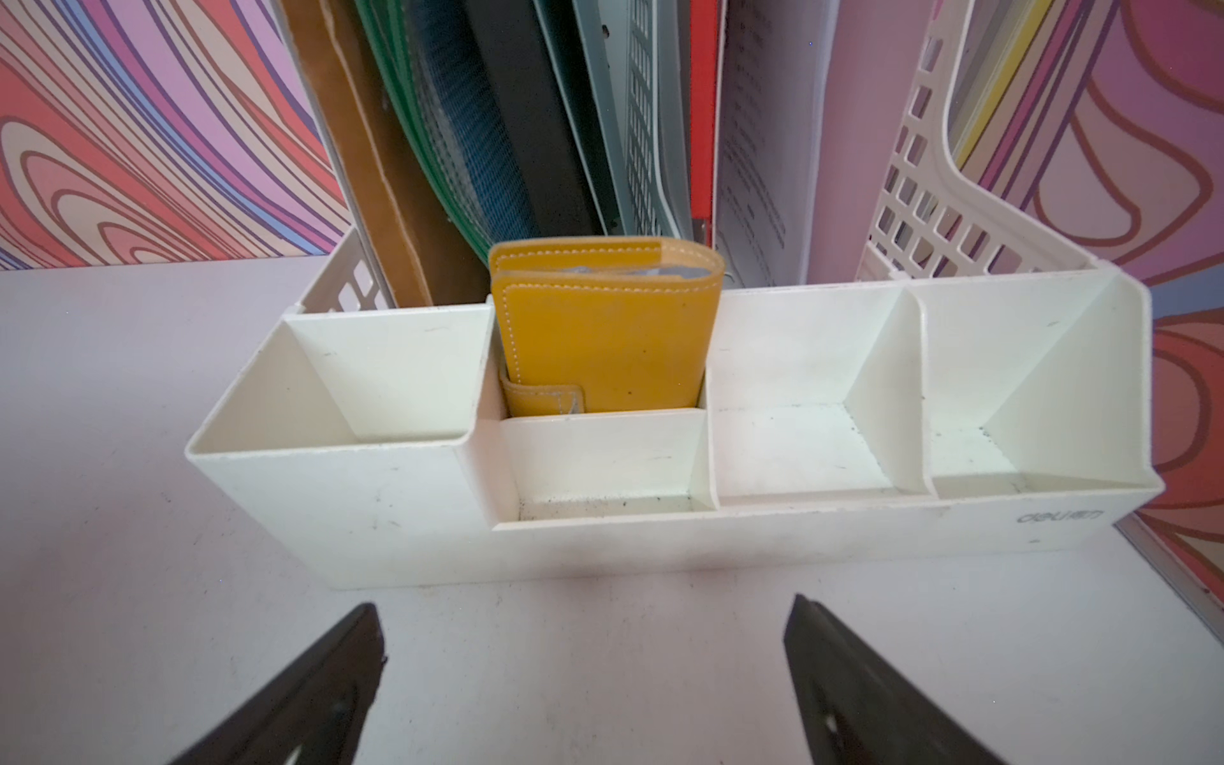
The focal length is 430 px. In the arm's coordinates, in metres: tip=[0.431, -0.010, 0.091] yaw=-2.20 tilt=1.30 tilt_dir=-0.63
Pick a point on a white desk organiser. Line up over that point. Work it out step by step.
White desk organiser: at (397, 517)
Spot straight below the gripper: (596, 719)
Error right in the picture: about -0.065 m
Error up in the picture: about 0.040 m
Picture right, in the arm's axes = (cos(yaw), sin(yaw)) = (cos(-2.20), sin(-2.20)) = (-0.589, -0.808)
Picture up, in the arm's axes = (-sin(yaw), cos(yaw)) = (0.808, -0.589)
Move = error right * picture right + error up * picture up = -0.065 * (-0.589, -0.808) + 0.040 * (0.808, -0.589) = (0.071, 0.029) m
Target = tip + move = (0.431, -0.010) + (0.071, 0.029) = (0.502, 0.019) m
Distance to move = sqrt(0.071^2 + 0.029^2) = 0.077 m
Already lined up (within 0.02 m)? 0.077 >= 0.02, so no
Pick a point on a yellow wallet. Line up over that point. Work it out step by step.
Yellow wallet: at (606, 332)
Spot straight below the gripper: (596, 719)
Error right in the picture: about 0.004 m
Error up in the picture: about 0.078 m
Picture right, in the arm's axes = (cos(yaw), sin(yaw)) = (cos(-2.20), sin(-2.20)) = (-0.589, -0.808)
Picture up, in the arm's axes = (-sin(yaw), cos(yaw)) = (0.808, -0.589)
Move = error right * picture right + error up * picture up = 0.004 * (-0.589, -0.808) + 0.078 * (0.808, -0.589) = (0.061, -0.049) m
Target = tip + move = (0.431, -0.010) + (0.061, -0.049) = (0.492, -0.059) m
Distance to move = sqrt(0.061^2 + (-0.049)^2) = 0.078 m
Already lined up (within 0.02 m)? 0.078 >= 0.02, so no
